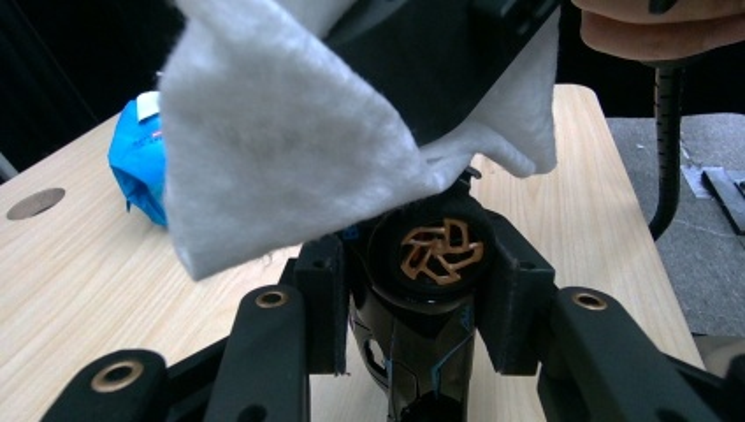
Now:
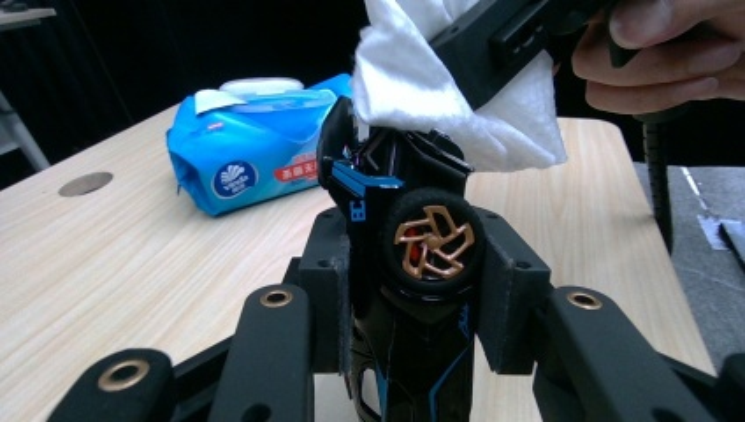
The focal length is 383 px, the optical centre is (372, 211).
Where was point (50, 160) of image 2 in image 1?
[19, 169]
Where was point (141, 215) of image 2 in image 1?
[96, 234]
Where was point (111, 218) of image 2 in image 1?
[64, 241]
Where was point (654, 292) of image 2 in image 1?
[635, 274]
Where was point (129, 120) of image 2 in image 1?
[95, 120]
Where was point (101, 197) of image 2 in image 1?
[52, 218]
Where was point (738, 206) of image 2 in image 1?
[720, 152]
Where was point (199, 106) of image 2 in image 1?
[141, 111]
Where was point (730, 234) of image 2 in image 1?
[712, 182]
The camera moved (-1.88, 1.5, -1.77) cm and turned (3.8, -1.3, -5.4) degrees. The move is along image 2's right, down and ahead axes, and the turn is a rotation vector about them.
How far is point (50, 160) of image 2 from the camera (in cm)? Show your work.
Match in image 1: (19, 169)
Lens distortion: small
With the camera's turn undone = (19, 169) rotated by (-3.8, 1.3, 5.4) degrees = (42, 163)
Shift in x = 42 - 50 = -8 px, too small to triangulate
Depth: about 166.7 cm
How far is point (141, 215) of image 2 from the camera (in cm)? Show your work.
Match in image 1: (96, 234)
Lens distortion: small
With the camera's turn undone = (96, 234) rotated by (-3.8, 1.3, 5.4) degrees = (106, 234)
Shift in x = 106 - 141 = -35 px
Pixels from centre = 106 - 372 = -266 px
Depth = (focal length * move right - pixels from centre * move ahead) / shift = (383 * (-1.88) - (-266) * (-1.77)) / (-35) = (-720.04 - 470.82) / (-35) = -1190.86 / (-35) = 34.0 cm
